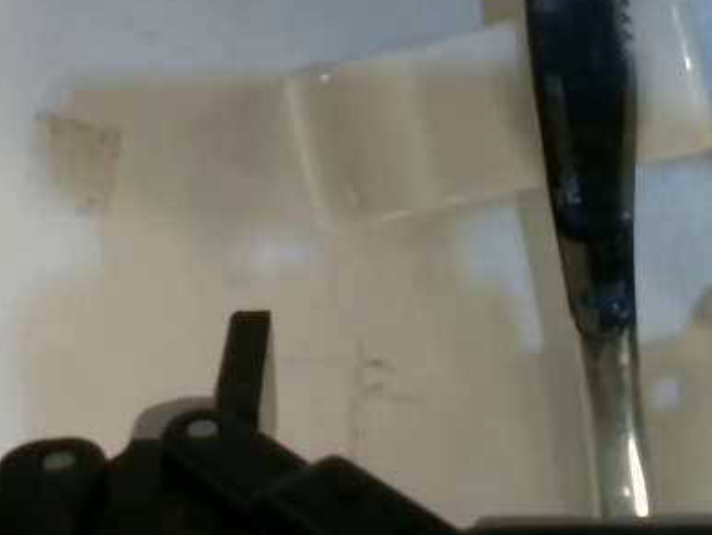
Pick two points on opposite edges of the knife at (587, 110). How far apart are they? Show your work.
Actual span ≈ 1.6 cm
Edges: (538, 116), (635, 105)
Span in pixels = sqrt((635 - 538)^2 + (116 - 105)^2) = 98 px
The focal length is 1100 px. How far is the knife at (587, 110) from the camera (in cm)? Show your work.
Distance = focal length * actual span / span in pixels = 1100 * 1.6 / 98 = 18.0 cm
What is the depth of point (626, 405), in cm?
21.0
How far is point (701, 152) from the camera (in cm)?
20.9
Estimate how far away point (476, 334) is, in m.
0.218
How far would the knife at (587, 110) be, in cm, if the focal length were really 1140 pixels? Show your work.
Distance = focal length * actual span / span in pixels = 1140 * 1.6 / 98 = 18.6 cm
